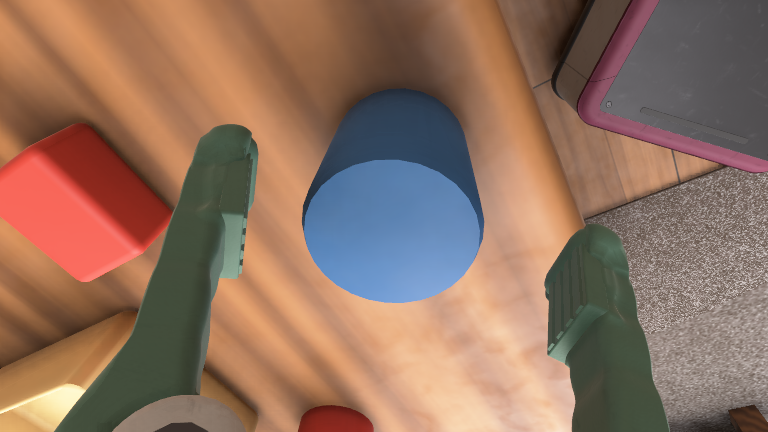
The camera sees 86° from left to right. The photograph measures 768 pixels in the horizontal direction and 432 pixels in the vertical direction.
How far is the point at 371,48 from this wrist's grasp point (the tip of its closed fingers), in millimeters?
71

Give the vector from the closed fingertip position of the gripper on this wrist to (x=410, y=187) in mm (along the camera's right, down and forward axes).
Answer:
(-1, -7, -16)

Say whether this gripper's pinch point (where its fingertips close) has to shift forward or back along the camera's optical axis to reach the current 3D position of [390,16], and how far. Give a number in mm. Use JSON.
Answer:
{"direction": "forward", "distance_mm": 20}

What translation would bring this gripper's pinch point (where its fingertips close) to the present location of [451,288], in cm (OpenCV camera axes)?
(2.8, 4.1, 9.1)

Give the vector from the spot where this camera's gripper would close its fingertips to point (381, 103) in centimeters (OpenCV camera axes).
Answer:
(-1.0, -4.1, 2.0)

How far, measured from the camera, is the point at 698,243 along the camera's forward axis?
1069 millimetres

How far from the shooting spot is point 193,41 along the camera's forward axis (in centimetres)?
16.6

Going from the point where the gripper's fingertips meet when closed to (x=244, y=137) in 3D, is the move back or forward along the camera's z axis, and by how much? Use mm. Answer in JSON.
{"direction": "back", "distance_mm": 20}

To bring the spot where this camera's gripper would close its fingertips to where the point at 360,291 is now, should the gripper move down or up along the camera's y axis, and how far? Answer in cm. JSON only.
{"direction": "down", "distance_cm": 2.8}

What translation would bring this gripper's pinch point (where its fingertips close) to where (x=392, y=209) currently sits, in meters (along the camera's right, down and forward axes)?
(-0.007, -0.001, -0.012)

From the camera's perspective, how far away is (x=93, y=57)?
0.172 m

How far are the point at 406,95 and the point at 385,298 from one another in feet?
0.258

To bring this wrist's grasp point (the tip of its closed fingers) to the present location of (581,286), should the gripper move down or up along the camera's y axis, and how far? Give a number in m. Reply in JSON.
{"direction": "down", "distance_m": 0.020}

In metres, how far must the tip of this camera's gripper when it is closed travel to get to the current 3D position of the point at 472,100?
0.064

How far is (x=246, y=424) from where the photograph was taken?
0.953 feet

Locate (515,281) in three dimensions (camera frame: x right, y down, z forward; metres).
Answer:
(0.071, 0.035, 0.220)

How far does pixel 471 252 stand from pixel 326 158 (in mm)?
56

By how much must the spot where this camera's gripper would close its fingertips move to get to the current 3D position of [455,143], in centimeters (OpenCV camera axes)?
(1.5, -2.4, 0.6)

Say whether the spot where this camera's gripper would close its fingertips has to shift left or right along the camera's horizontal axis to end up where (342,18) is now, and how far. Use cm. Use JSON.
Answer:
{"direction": "left", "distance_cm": 2.5}

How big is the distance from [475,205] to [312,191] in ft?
0.164
